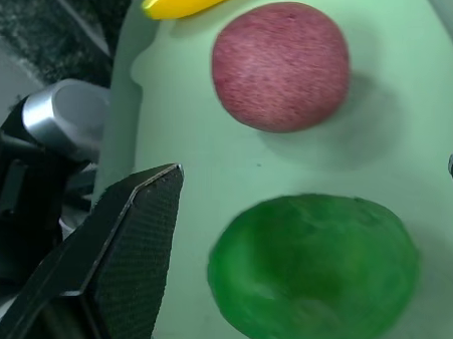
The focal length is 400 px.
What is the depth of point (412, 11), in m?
0.233
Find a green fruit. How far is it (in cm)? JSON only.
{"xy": [311, 272], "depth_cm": 11.7}
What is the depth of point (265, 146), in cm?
20.7
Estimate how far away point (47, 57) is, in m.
0.733
